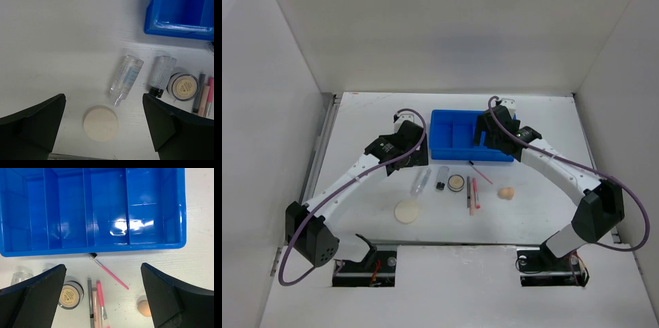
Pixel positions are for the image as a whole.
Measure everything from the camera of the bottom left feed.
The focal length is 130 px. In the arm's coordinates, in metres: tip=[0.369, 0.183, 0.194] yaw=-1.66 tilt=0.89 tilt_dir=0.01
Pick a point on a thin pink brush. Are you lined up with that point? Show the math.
Thin pink brush: pixel (109, 272)
Going straight down, the gripper lands at: (114, 257)
Offset right in the picture ≈ -0.013 m
Offset up in the picture ≈ -0.033 m
Picture right, in the arm's axes = (cos(yaw), sin(yaw)) = (cos(-1.66), sin(-1.66)) = (-0.089, -0.996)
Picture up, in the arm's axes = (-sin(yaw), cos(yaw)) = (0.996, -0.089)
Move = offset right × picture right + offset up × picture up = -0.013 × (-0.089, -0.996) + (-0.033) × (0.996, -0.089) = (-0.032, 0.016) m
New position = tip + move = (0.369, 0.183) + (-0.032, 0.016) = (0.337, 0.199) m
Distance to move = √((-0.032)² + 0.016²) = 0.036 m
Lined up (within 0.02 m)? 0.036 ≥ 0.02, so no
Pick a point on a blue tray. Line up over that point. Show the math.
Blue tray: pixel (100, 249)
Going straight down, the gripper lands at: (114, 257)
Offset right in the picture ≈ -0.018 m
Offset up in the picture ≈ 0.020 m
Picture right, in the arm's axes = (cos(yaw), sin(yaw)) = (cos(-1.66), sin(-1.66)) = (-0.089, -0.996)
Picture up, in the arm's axes = (-sin(yaw), cos(yaw)) = (0.996, -0.089)
Move = offset right × picture right + offset up × picture up = -0.018 × (-0.089, -0.996) + 0.020 × (0.996, -0.089) = (0.022, 0.016) m
New position = tip + move = (0.369, 0.183) + (0.022, 0.016) = (0.391, 0.199) m
Distance to move = √(0.022² + 0.016²) = 0.027 m
Lined up to begin with (within 0.02 m)? 0.027 ≥ 0.02, so no
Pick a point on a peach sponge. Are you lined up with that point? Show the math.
Peach sponge: pixel (144, 308)
Going straight down, the gripper lands at: (114, 257)
Offset right in the picture ≈ 0.066 m
Offset up in the picture ≈ -0.109 m
Picture right, in the arm's axes = (cos(yaw), sin(yaw)) = (cos(-1.66), sin(-1.66)) = (-0.089, -0.996)
Picture up, in the arm's axes = (-sin(yaw), cos(yaw)) = (0.996, -0.089)
Move = offset right × picture right + offset up × picture up = 0.066 × (-0.089, -0.996) + (-0.109) × (0.996, -0.089) = (-0.114, -0.056) m
New position = tip + move = (0.369, 0.183) + (-0.114, -0.056) = (0.255, 0.127) m
Distance to move = √((-0.114)² + (-0.056)²) = 0.127 m
Lined up (within 0.02 m)? 0.127 ≥ 0.02, so no
